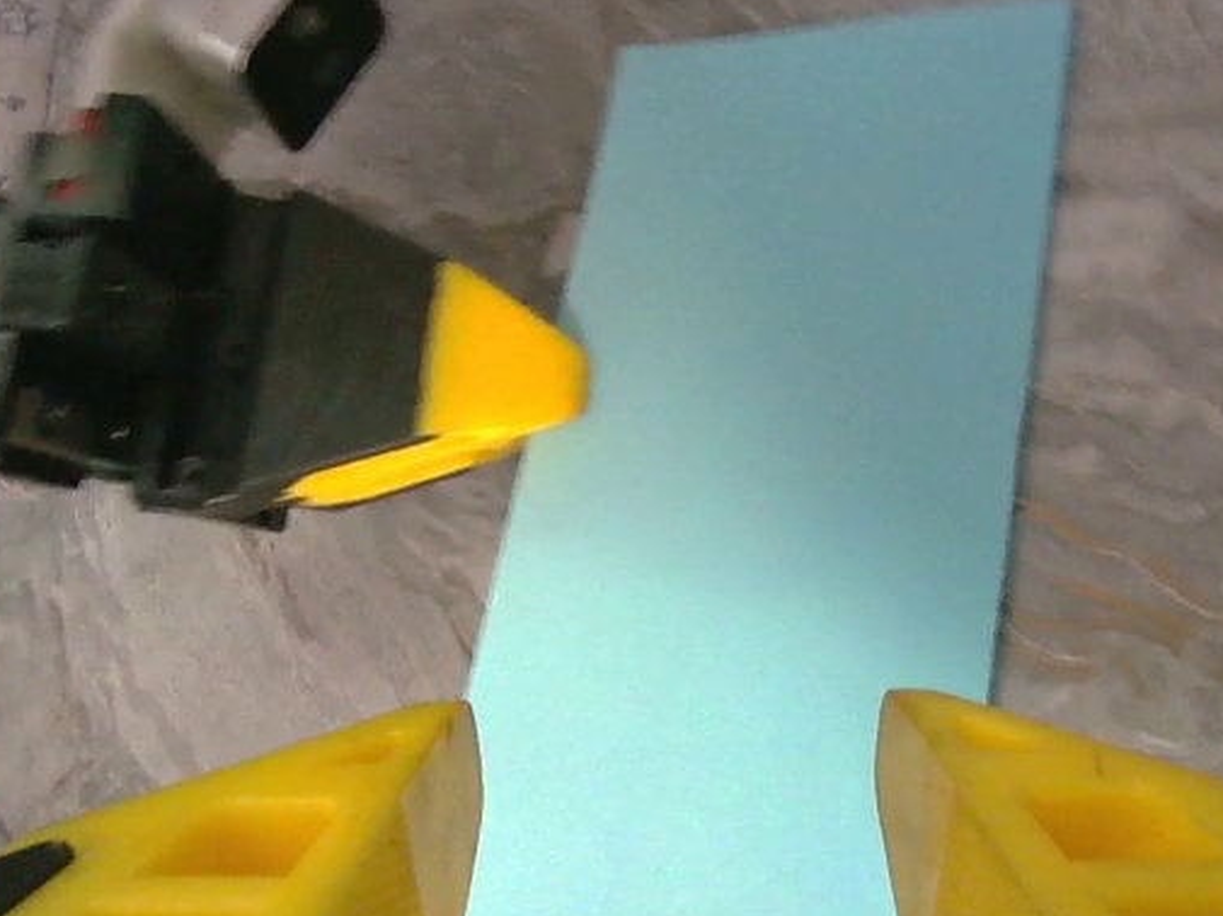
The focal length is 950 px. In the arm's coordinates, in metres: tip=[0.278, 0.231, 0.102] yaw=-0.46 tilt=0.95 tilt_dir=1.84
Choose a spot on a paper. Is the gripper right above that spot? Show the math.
Paper: pixel (759, 541)
Spot straight below the gripper: (1044, 670)
Error right in the picture ≈ -0.058 m
Error up in the picture ≈ 0.024 m
Picture right, in the arm's axes = (cos(yaw), sin(yaw)) = (cos(-0.46), sin(-0.46)) = (0.896, -0.444)
Picture up, in the arm's axes = (-sin(yaw), cos(yaw)) = (0.444, 0.896)
Move = error right · picture right + error up · picture up = -0.058 · (0.896, -0.444) + 0.024 · (0.444, 0.896) = (-0.041, 0.047) m
Goal = tip + move = (0.278, 0.231) + (-0.041, 0.047) = (0.237, 0.278) m
Length of the move = √((-0.041)² + 0.047²) = 0.062 m
Lined up (within 0.02 m)? 0.062 ≥ 0.02, so no
